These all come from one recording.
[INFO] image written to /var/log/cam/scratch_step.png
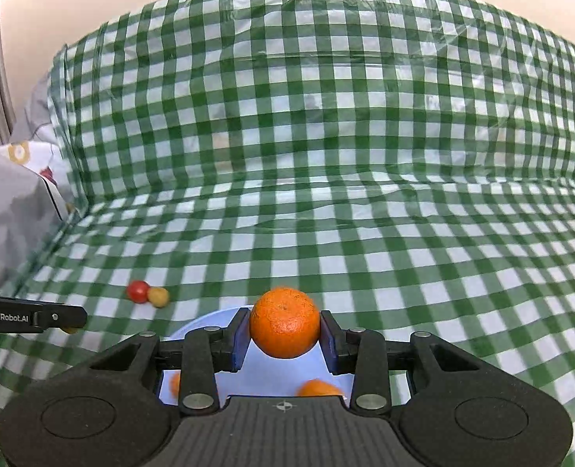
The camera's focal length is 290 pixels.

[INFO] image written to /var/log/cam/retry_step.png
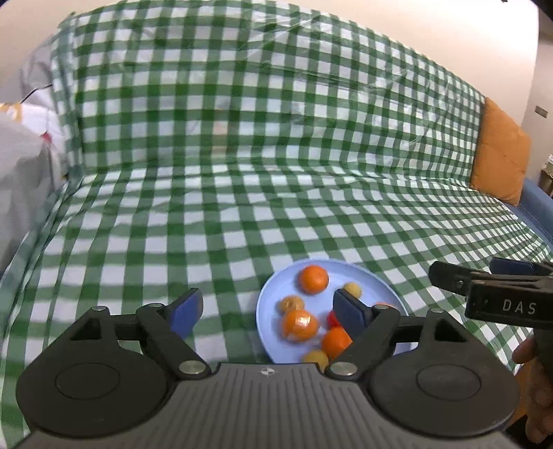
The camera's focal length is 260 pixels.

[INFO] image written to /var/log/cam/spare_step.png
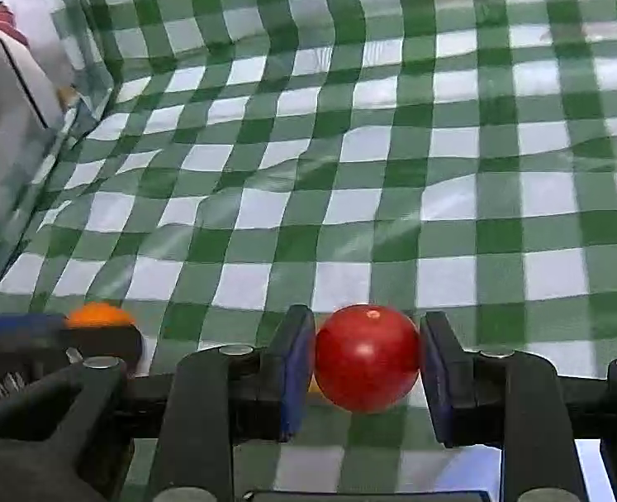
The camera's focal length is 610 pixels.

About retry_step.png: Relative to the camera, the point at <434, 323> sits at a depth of 7.4 centimetres.
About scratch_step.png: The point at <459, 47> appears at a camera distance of 44.5 centimetres.
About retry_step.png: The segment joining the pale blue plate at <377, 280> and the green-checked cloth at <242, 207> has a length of 26.0 centimetres.
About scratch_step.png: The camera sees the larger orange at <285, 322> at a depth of 11.8 centimetres.
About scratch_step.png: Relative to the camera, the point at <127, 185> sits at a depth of 57.1 centimetres.
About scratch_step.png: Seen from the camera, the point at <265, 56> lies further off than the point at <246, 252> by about 7.4 centimetres.
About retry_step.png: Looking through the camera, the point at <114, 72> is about 39.5 centimetres away.
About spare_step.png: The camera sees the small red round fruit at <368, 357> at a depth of 13.3 centimetres.
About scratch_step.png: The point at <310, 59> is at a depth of 48.4 centimetres.
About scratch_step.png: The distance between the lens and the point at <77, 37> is 46.2 centimetres.
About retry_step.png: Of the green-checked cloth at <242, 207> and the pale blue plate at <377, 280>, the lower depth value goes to the pale blue plate.
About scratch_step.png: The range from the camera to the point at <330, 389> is 21.1 centimetres.
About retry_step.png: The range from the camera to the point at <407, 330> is 8.1 centimetres.
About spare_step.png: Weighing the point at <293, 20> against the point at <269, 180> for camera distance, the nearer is the point at <269, 180>.
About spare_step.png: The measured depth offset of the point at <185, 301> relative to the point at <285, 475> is 8.3 centimetres.
